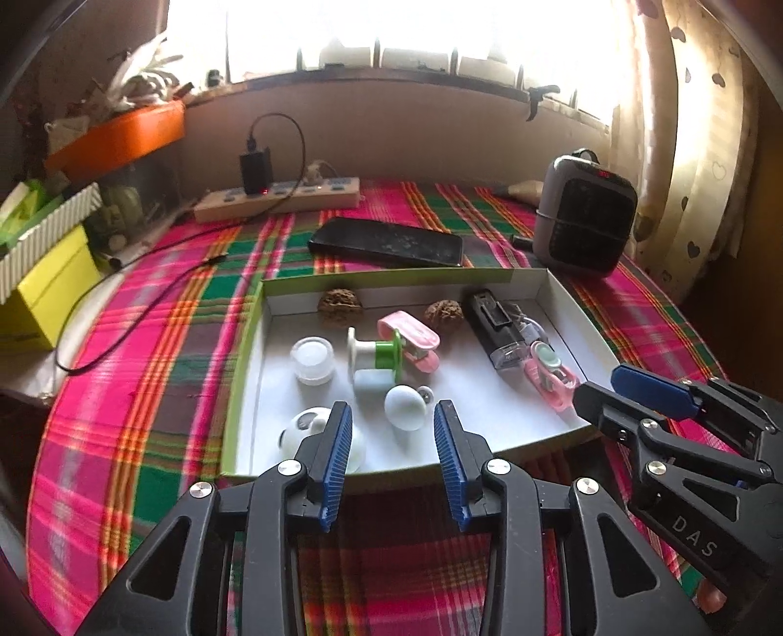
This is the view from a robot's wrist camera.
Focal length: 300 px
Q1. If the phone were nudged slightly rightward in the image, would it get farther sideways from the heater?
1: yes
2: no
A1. 2

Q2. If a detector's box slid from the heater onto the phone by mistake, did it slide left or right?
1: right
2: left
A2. 2

